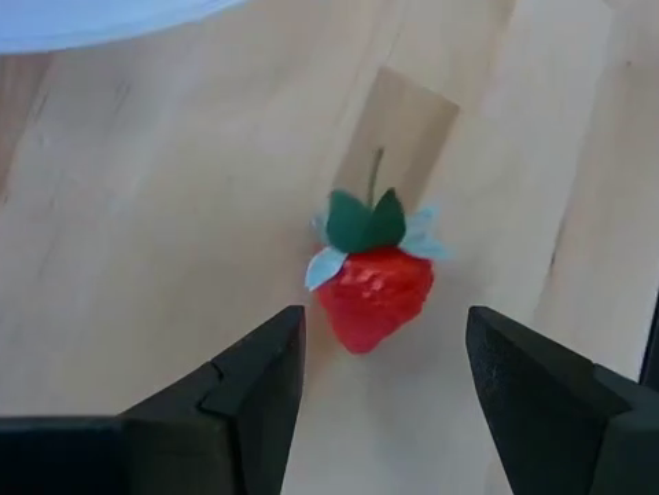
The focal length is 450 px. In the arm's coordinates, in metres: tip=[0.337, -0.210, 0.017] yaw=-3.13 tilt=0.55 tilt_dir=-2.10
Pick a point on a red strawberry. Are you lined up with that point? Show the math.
Red strawberry: pixel (376, 292)
Where the gripper would land: (381, 327)
Gap right in the image ~ -0.003 m
Gap up in the image ~ 0.010 m
Image right, in the arm's axes = (cos(yaw), sin(yaw)) = (cos(-3.13), sin(-3.13)) = (-1.000, -0.012)
Image up, in the arm's axes = (-sin(yaw), cos(yaw)) = (0.012, -1.000)
Move = gap right * image right + gap up * image up = -0.003 * (-1.000, -0.012) + 0.010 * (0.012, -1.000) = (0.003, -0.010) m
Target = tip + move = (0.337, -0.210) + (0.003, -0.010) = (0.340, -0.220) m
Length of the move = sqrt(0.003**2 + (-0.010)**2) = 0.010 m
Lined up (within 0.02 m)? 0.010 < 0.02, so yes
